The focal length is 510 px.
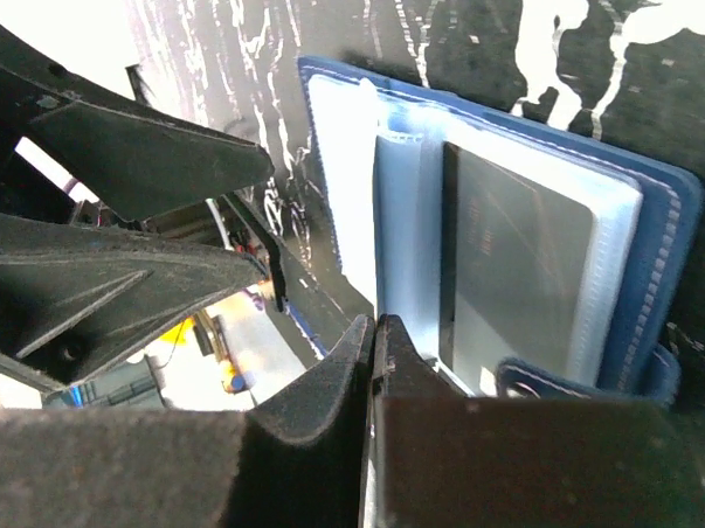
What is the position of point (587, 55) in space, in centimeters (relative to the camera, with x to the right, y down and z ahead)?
(4.9, -4.4, 10.2)

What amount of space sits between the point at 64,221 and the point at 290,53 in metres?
0.121

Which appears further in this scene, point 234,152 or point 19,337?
point 234,152

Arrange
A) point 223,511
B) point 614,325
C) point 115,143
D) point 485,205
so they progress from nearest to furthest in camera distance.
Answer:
point 223,511 < point 614,325 < point 485,205 < point 115,143

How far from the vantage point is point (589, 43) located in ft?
0.330

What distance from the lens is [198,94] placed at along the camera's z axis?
0.412 meters

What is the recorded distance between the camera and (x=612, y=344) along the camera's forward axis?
11.6cm

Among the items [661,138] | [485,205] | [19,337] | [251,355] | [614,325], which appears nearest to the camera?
[661,138]

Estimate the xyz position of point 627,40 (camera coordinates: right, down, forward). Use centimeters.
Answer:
(5.3, -4.4, 9.3)

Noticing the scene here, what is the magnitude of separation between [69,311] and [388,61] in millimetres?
132

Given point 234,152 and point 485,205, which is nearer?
point 485,205

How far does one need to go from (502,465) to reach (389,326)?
0.097 m

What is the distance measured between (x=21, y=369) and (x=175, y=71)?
1.143 feet

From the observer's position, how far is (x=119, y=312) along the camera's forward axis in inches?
7.17

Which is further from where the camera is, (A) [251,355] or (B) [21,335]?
(A) [251,355]

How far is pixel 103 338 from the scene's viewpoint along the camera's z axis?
0.189 m

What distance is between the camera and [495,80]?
0.418 ft

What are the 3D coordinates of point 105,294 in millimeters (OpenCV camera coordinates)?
(-78, 10, 170)

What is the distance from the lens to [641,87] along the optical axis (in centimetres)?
9.4

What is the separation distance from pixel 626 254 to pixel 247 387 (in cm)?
79.8

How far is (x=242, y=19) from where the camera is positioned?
26.8 cm

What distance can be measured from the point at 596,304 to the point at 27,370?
0.176 meters

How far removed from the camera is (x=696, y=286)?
0.321 feet
